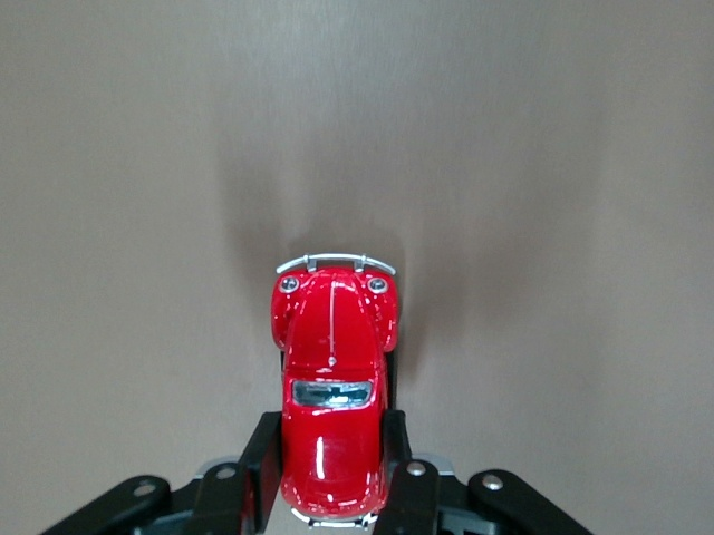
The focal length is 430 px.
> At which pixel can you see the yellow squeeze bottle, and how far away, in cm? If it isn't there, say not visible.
not visible
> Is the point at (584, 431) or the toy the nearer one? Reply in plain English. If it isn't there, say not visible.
Pretty sure it's the toy.
